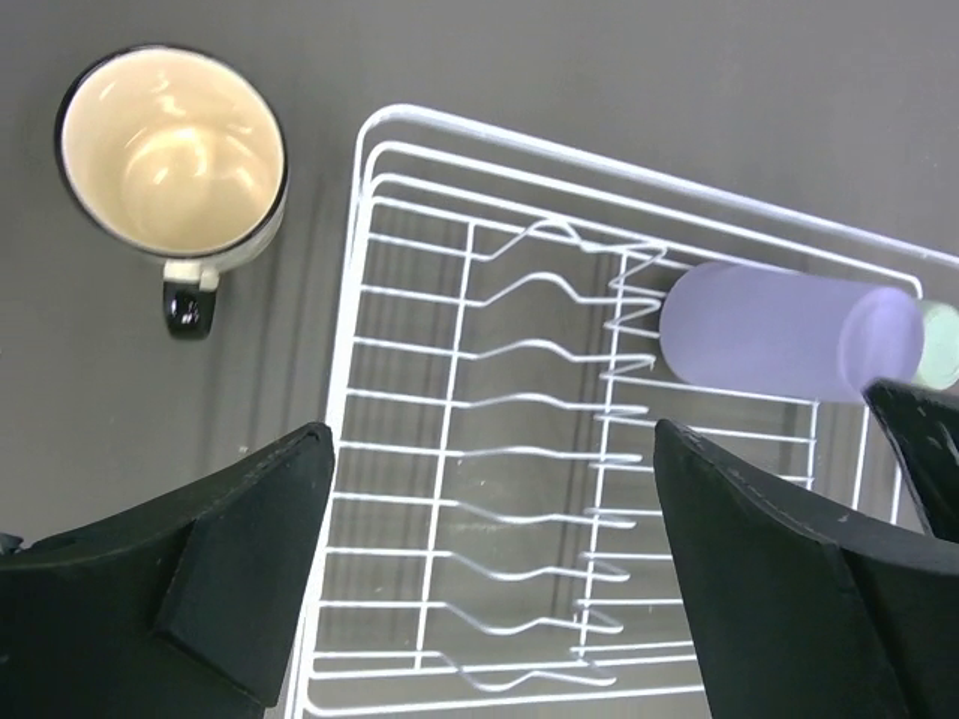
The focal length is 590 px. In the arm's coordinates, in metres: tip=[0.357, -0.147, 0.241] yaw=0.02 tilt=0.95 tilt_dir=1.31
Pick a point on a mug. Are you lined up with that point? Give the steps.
Mug: at (171, 146)
Where the gripper would land if lowered straight down: (364, 403)
Gap right in the image ~ -0.104 m
Gap up in the image ~ 0.138 m
Image right, in the arm's axes = (cos(yaw), sin(yaw)) = (cos(0.02), sin(0.02)) = (1.000, 0.020)
Image up, in the arm's axes = (-sin(yaw), cos(yaw)) = (-0.020, 1.000)
Move = gap right * image right + gap up * image up = -0.104 * (1.000, 0.020) + 0.138 * (-0.020, 1.000) = (-0.107, 0.136) m
New position = tip + move = (0.357, -0.147) + (-0.107, 0.136) = (0.250, -0.011) m
Distance to move = sqrt((-0.107)**2 + 0.136**2) = 0.173 m
Lined up (within 0.02 m)? 0.173 >= 0.02, so no
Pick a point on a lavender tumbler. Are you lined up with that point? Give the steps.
Lavender tumbler: at (754, 330)
Where the gripper would land if lowered straight down: (364, 403)
Gap right in the image ~ 0.202 m
Gap up in the image ~ 0.041 m
Image right, in the arm's axes = (cos(yaw), sin(yaw)) = (cos(0.02), sin(0.02)) = (1.000, 0.020)
Image up, in the arm's axes = (-sin(yaw), cos(yaw)) = (-0.020, 1.000)
Move = gap right * image right + gap up * image up = 0.202 * (1.000, 0.020) + 0.041 * (-0.020, 1.000) = (0.201, 0.045) m
New position = tip + move = (0.357, -0.147) + (0.201, 0.045) = (0.558, -0.102) m
Distance to move = sqrt(0.201**2 + 0.045**2) = 0.206 m
Lined up (within 0.02 m)? 0.206 >= 0.02, so no
